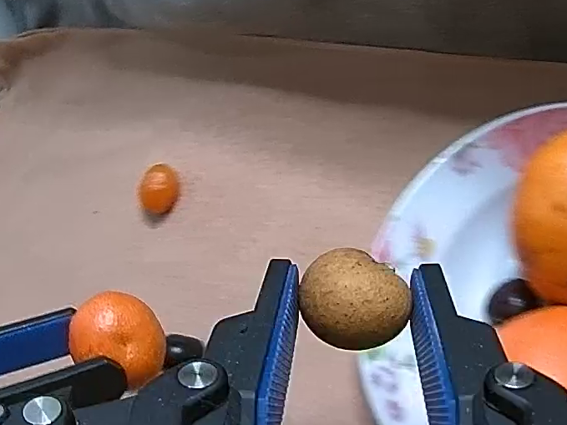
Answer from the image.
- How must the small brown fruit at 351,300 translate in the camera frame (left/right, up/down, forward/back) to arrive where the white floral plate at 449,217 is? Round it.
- Right: 4 centimetres / up: 0 centimetres / forward: 11 centimetres
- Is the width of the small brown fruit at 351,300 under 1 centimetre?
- No
